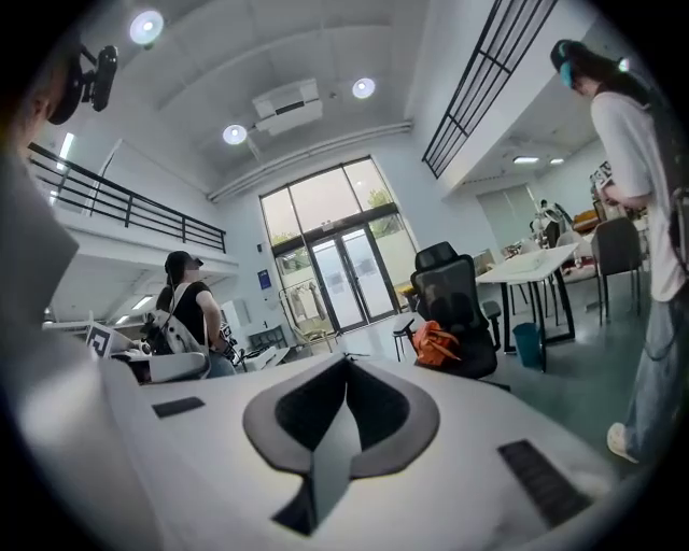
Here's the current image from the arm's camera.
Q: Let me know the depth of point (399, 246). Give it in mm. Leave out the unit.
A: 3900
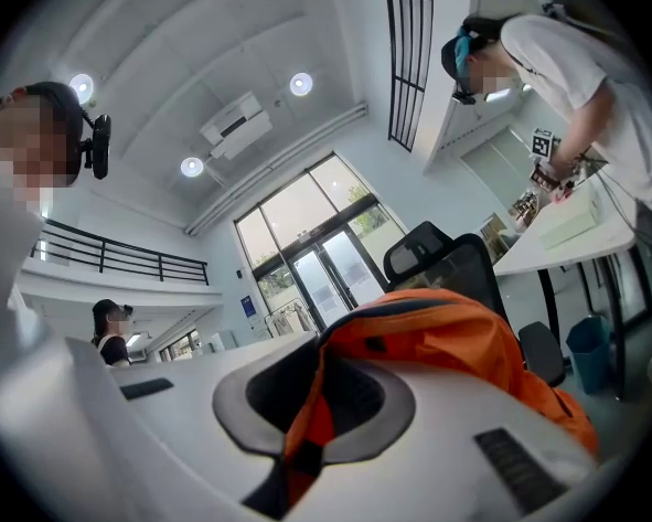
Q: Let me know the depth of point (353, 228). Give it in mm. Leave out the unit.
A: 3605
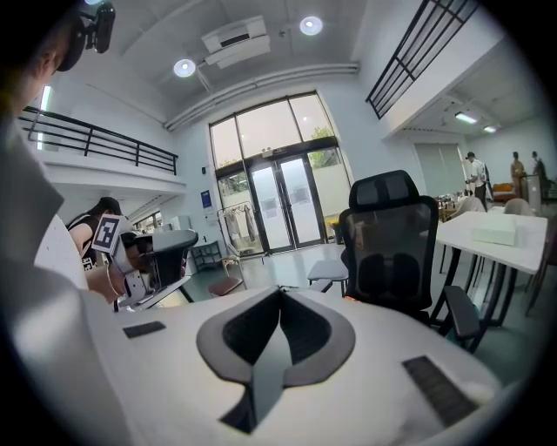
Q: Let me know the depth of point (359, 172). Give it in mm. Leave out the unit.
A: 2702
